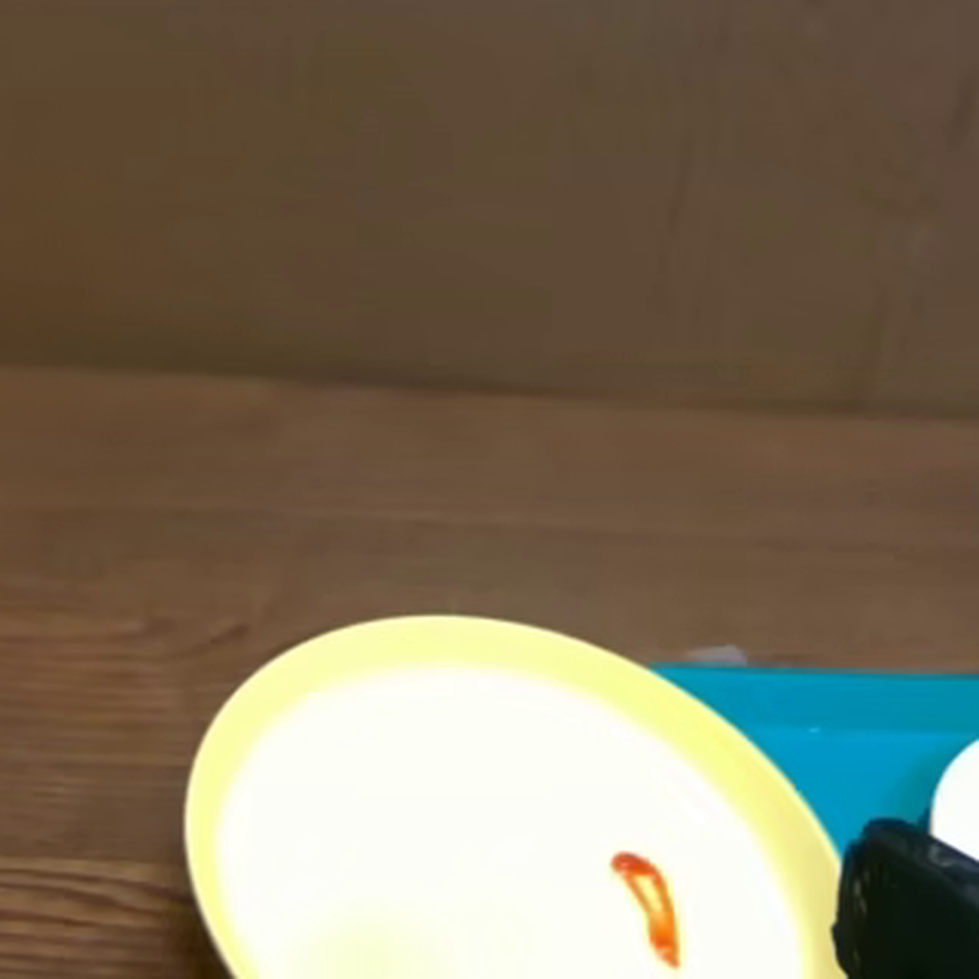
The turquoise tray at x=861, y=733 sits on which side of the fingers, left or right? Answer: Right.
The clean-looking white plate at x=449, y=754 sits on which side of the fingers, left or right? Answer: Right.
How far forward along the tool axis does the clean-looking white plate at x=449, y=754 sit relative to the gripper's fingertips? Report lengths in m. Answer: 0.186 m.
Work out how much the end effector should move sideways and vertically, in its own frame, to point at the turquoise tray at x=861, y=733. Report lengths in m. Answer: 0.182 m to the right, 0.158 m down.
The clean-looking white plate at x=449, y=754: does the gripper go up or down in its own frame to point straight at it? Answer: Down.
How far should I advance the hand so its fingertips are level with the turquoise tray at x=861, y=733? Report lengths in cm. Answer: 21.6 cm.
